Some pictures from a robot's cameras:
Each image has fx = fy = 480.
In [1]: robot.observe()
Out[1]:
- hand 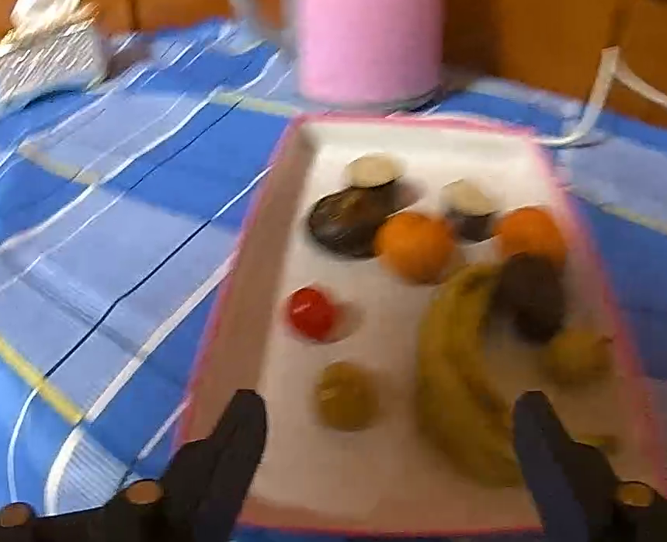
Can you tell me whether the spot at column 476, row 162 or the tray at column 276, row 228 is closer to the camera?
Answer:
tray at column 276, row 228
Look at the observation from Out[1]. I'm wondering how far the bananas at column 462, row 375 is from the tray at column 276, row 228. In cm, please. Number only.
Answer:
15.6
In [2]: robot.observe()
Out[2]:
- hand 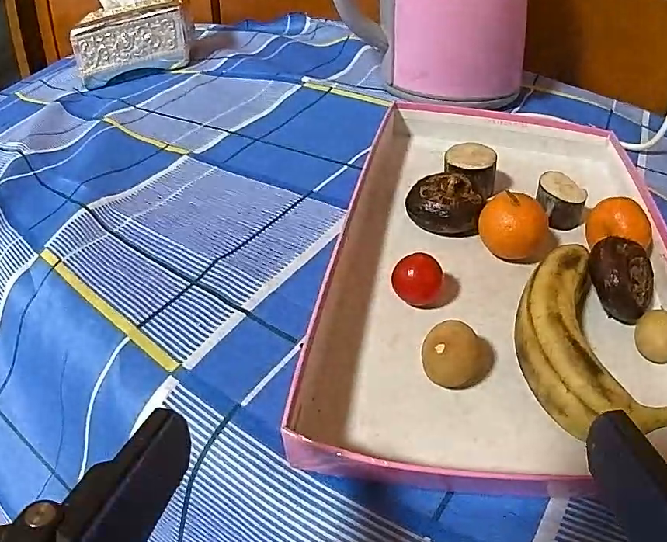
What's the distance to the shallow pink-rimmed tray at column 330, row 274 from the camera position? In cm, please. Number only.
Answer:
22.2
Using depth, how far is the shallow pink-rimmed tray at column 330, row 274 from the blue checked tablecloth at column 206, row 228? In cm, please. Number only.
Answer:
12.2
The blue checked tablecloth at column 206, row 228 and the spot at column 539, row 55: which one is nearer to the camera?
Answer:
blue checked tablecloth at column 206, row 228
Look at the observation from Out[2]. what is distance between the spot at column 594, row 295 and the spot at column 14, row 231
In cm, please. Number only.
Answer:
41.5
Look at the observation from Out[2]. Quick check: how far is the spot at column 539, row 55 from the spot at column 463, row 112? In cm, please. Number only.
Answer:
25.5
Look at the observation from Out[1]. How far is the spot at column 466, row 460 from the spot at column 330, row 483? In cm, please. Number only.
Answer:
5.5
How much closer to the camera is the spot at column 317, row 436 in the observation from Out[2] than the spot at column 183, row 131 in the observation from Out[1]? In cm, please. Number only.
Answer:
23.4
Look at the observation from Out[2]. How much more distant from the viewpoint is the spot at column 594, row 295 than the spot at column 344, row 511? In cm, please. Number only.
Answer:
7.2
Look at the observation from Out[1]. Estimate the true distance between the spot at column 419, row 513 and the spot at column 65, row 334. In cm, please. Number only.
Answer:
20.8
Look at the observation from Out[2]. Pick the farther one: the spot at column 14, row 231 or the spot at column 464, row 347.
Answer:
spot at column 14, row 231
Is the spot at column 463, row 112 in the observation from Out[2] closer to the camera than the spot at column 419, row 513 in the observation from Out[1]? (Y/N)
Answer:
N
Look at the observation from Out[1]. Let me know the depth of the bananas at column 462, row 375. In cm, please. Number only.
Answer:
18.5
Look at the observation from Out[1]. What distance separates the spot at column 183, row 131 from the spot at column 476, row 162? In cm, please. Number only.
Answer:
26.5
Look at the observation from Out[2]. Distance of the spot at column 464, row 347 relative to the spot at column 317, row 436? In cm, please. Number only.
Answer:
7.1
